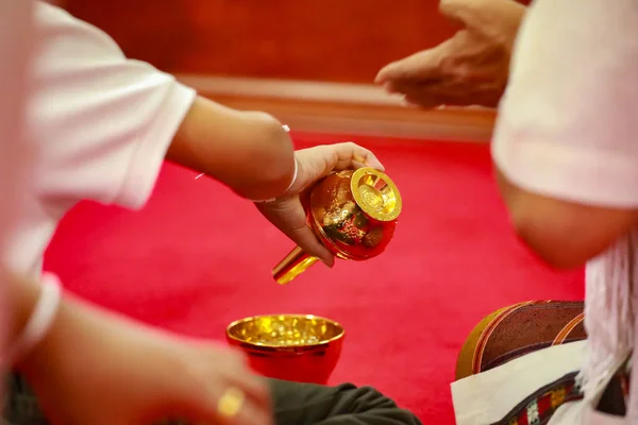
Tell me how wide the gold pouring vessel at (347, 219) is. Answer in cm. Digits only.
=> 7.2
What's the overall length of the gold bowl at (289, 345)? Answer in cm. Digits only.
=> 10.0
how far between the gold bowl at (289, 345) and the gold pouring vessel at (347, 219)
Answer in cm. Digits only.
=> 15.6
